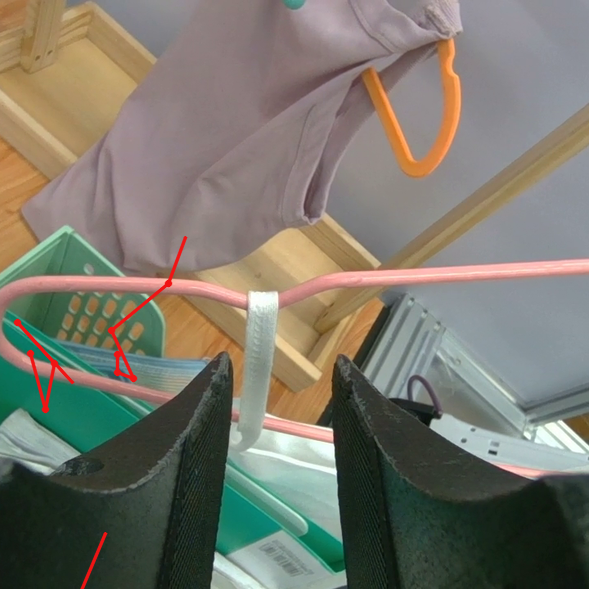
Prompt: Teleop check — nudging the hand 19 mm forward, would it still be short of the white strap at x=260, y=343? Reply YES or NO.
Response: NO

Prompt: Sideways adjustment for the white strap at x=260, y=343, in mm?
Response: Left by 6 mm

